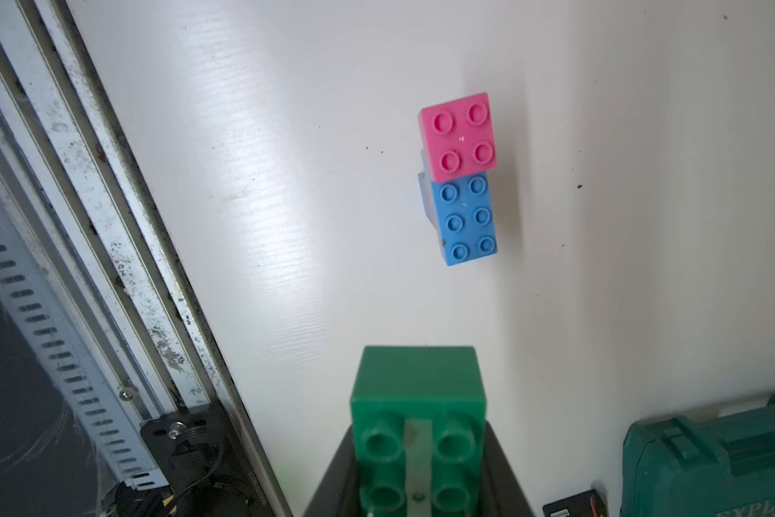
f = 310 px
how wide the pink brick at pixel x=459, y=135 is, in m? Roughly 0.036 meters.
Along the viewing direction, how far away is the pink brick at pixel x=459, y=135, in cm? It's 15.8 centimeters away.
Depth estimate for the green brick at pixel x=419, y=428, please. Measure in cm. Approximately 7.5 centimeters.
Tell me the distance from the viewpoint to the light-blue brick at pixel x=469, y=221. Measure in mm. It's 179 millimeters away.
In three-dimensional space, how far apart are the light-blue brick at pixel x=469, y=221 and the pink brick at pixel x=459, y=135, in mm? Estimated: 44 millimeters.
